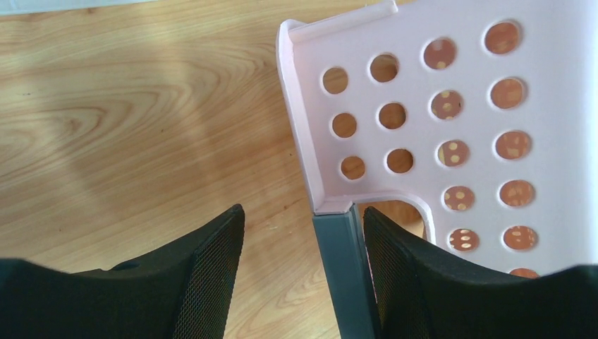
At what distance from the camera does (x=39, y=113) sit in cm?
18.7

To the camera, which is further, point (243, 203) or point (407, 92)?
point (243, 203)

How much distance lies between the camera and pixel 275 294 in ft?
0.92

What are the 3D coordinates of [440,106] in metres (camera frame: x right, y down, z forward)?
(0.056, -0.027, 0.124)

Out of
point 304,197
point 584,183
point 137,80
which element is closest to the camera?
point 584,183

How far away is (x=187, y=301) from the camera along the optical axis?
3.03 inches

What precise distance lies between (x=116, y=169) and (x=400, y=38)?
198 mm

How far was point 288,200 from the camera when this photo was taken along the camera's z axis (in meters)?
0.28

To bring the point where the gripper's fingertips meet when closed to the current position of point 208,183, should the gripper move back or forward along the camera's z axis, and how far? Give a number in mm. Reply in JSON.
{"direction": "forward", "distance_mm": 95}

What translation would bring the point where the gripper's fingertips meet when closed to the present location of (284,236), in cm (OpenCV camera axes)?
(-1.8, 4.0, 13.4)

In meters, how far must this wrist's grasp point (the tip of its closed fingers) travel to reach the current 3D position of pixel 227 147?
0.13

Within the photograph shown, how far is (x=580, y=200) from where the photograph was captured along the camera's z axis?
0.382 feet

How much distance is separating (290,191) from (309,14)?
6.57 inches

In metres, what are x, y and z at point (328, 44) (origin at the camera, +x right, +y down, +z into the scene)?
(0.010, -0.054, 0.128)

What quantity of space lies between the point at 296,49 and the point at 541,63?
9.3 cm

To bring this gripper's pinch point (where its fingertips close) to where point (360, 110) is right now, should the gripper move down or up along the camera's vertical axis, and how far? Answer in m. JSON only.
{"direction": "up", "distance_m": 0.045}

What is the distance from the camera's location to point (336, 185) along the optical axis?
0.462ft

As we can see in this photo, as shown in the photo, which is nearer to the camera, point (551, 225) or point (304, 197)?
point (551, 225)

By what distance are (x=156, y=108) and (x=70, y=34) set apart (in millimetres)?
66

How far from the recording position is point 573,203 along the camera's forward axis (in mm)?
117

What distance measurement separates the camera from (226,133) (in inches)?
9.81

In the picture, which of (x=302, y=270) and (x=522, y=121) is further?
(x=302, y=270)

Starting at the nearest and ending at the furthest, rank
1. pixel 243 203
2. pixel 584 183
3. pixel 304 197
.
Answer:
pixel 584 183, pixel 243 203, pixel 304 197

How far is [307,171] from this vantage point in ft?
0.43

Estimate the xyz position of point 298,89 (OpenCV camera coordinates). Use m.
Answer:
(-0.003, -0.036, 0.134)

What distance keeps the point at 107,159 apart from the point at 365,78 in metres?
0.18

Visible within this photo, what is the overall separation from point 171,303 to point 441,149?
11.2cm
